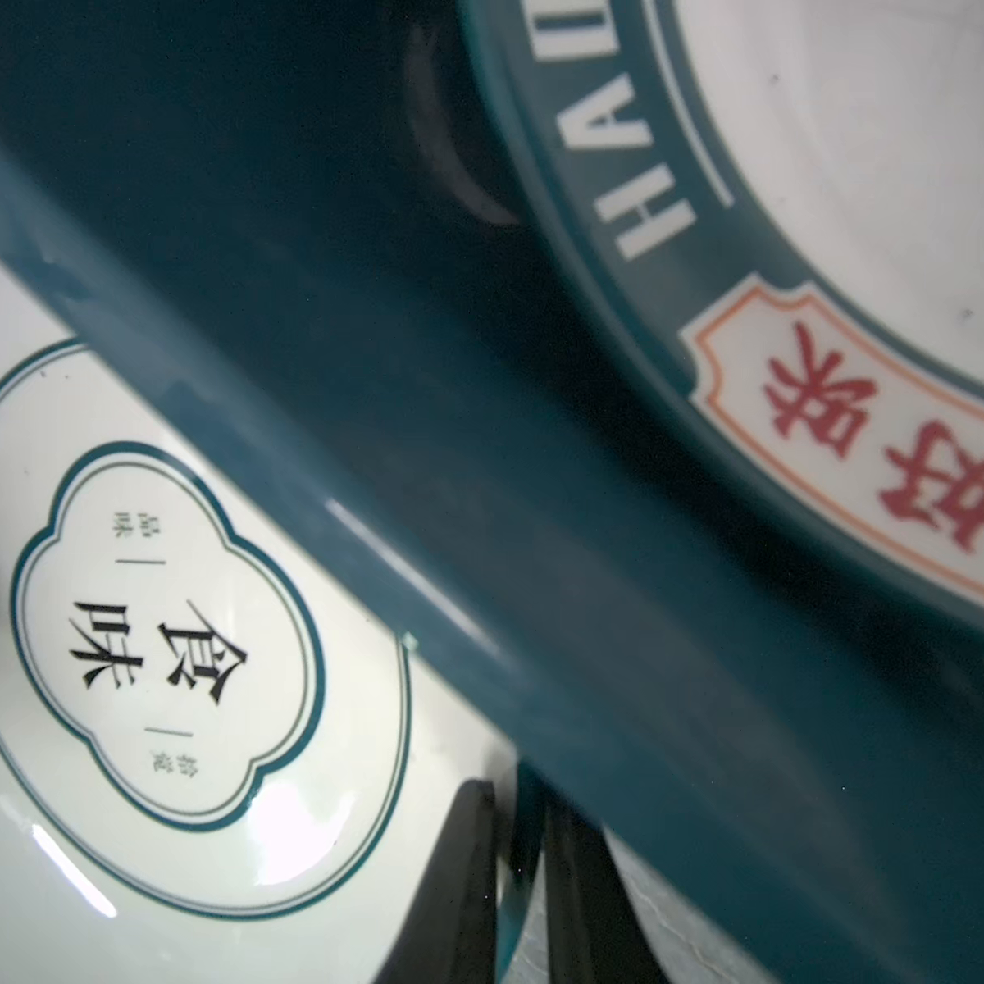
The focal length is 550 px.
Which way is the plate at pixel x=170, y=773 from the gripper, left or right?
left
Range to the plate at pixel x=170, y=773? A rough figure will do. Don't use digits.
one hundred twenty-nine millimetres
